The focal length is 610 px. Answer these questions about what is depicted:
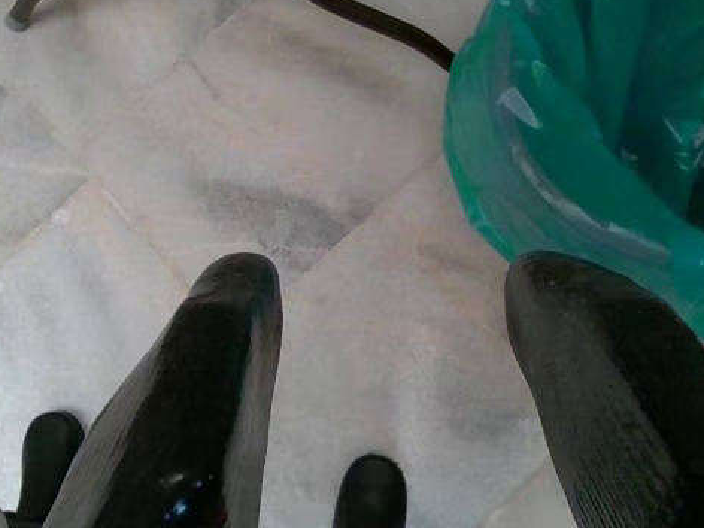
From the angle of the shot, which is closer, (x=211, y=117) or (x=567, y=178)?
(x=567, y=178)

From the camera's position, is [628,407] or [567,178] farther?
[567,178]

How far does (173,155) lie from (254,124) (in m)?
0.107

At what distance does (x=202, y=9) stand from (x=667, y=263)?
63.9cm

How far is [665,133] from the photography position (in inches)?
22.90

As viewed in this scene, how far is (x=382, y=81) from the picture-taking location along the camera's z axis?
28.95 inches

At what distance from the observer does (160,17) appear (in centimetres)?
77.0

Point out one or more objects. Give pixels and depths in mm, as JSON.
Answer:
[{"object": "green-lined waste bin", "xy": [630, 79], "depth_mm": 509}]

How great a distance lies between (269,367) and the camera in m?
0.088

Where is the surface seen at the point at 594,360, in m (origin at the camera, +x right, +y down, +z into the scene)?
(0.028, 0.011, 0.073)

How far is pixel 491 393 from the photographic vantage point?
2.155 ft

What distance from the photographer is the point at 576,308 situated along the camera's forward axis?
0.256 ft

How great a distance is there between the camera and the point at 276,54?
29.50 inches

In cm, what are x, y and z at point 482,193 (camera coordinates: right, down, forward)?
(10.1, -5.5, 47.4)

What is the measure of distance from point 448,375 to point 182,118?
1.453 feet

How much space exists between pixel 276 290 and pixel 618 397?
0.163 feet

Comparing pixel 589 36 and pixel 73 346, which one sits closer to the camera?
pixel 589 36

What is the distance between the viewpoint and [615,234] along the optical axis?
408 millimetres
